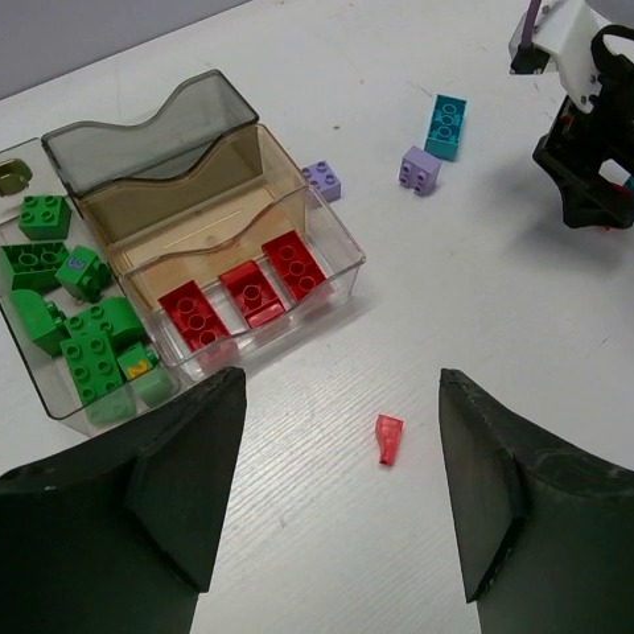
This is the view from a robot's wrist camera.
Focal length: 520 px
Straight-line from the fingertips, is the green lego located at <46, 214> further than 90 centimeters away? (Y/N)
Answer: N
If the goal is clearance from the green brick located at <44, 322>, is the correct sideways move for the gripper right or left?
Answer: right
Right or left — which way should the gripper go to back away from the lilac brick located at <419, 165>?
Answer: left
